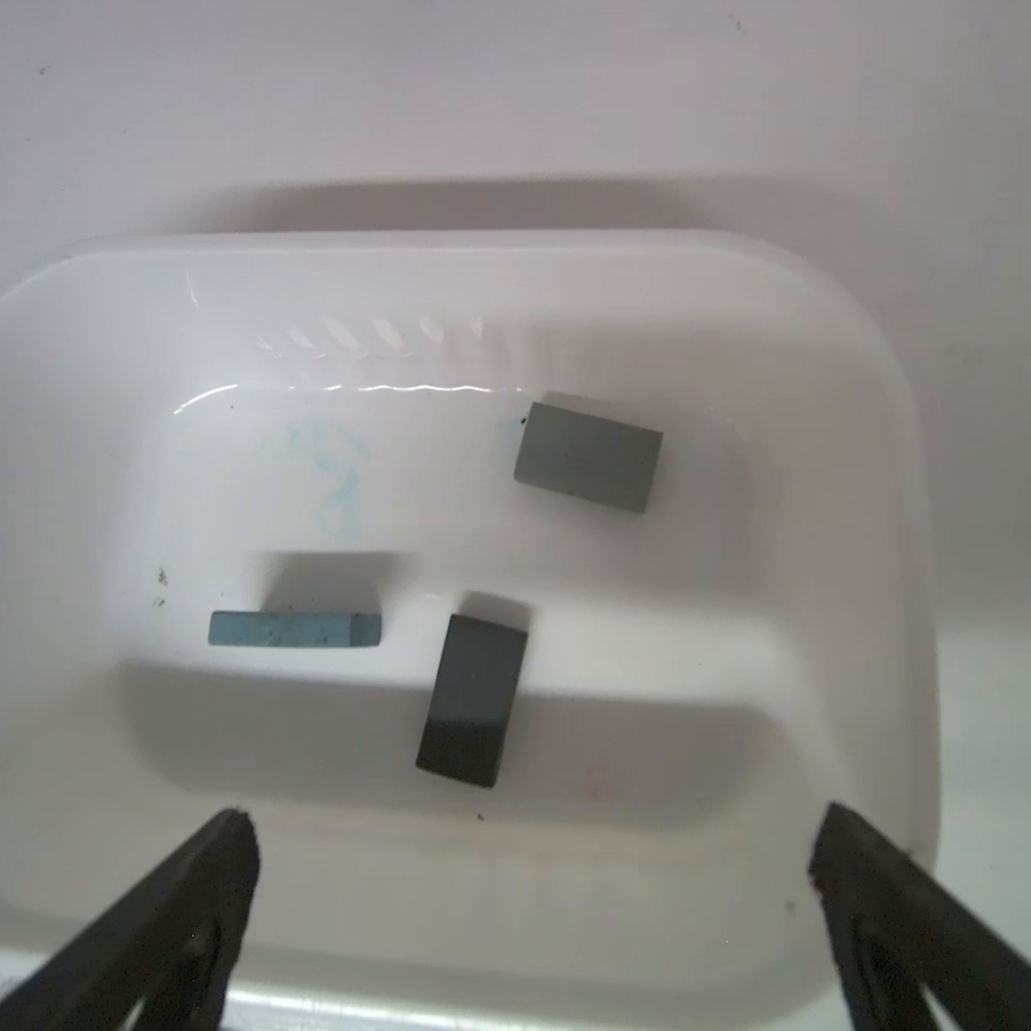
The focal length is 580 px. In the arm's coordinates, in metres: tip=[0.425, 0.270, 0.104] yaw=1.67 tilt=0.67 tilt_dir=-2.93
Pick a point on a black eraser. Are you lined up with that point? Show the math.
Black eraser: at (472, 699)
Spot straight below the gripper: (558, 743)
Error right in the image ~ -0.025 m
Error up in the image ~ 0.013 m
Image right, in the arm's axes = (cos(yaw), sin(yaw)) = (cos(1.67), sin(1.67)) = (-0.099, 0.995)
Image up, in the arm's axes = (-sin(yaw), cos(yaw)) = (-0.995, -0.099)
Move = error right * image right + error up * image up = -0.025 * (-0.099, 0.995) + 0.013 * (-0.995, -0.099) = (-0.010, -0.026) m
Goal = tip + move = (0.425, 0.270) + (-0.010, -0.026) = (0.415, 0.244) m
Distance to move = sqrt((-0.010)**2 + (-0.026)**2) = 0.028 m
Lined up (within 0.02 m)? 0.028 >= 0.02, so no
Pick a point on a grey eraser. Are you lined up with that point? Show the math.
Grey eraser: at (588, 456)
Spot straight below the gripper: (558, 743)
Error right in the image ~ 0.011 m
Error up in the image ~ 0.084 m
Image right, in the arm's axes = (cos(yaw), sin(yaw)) = (cos(1.67), sin(1.67)) = (-0.099, 0.995)
Image up, in the arm's axes = (-sin(yaw), cos(yaw)) = (-0.995, -0.099)
Move = error right * image right + error up * image up = 0.011 * (-0.099, 0.995) + 0.084 * (-0.995, -0.099) = (-0.085, 0.003) m
Goal = tip + move = (0.425, 0.270) + (-0.085, 0.003) = (0.340, 0.273) m
Distance to move = sqrt((-0.085)**2 + 0.003**2) = 0.085 m
Lined up (within 0.02 m)? 0.085 >= 0.02, so no
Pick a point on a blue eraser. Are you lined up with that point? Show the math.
Blue eraser: at (291, 628)
Spot straight below the gripper: (558, 743)
Error right in the image ~ -0.077 m
Error up in the image ~ 0.033 m
Image right, in the arm's axes = (cos(yaw), sin(yaw)) = (cos(1.67), sin(1.67)) = (-0.099, 0.995)
Image up, in the arm's axes = (-sin(yaw), cos(yaw)) = (-0.995, -0.099)
Move = error right * image right + error up * image up = -0.077 * (-0.099, 0.995) + 0.033 * (-0.995, -0.099) = (-0.025, -0.080) m
Goal = tip + move = (0.425, 0.270) + (-0.025, -0.080) = (0.400, 0.190) m
Distance to move = sqrt((-0.025)**2 + (-0.080)**2) = 0.084 m
Lined up (within 0.02 m)? 0.084 >= 0.02, so no
